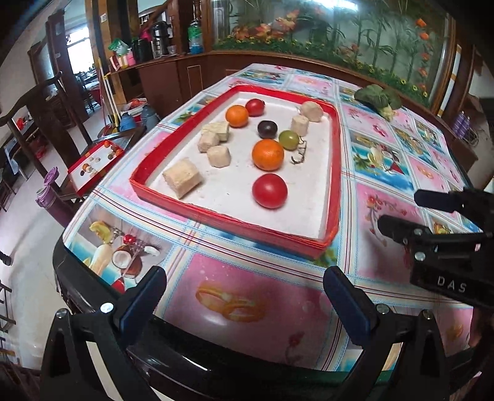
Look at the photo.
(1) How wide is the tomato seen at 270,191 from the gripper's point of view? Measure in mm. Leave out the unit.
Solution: 31
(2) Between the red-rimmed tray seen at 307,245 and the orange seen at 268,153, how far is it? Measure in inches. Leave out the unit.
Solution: 4.1
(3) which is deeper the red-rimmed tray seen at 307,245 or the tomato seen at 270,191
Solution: tomato
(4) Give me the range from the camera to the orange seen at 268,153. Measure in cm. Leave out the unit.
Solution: 18.9
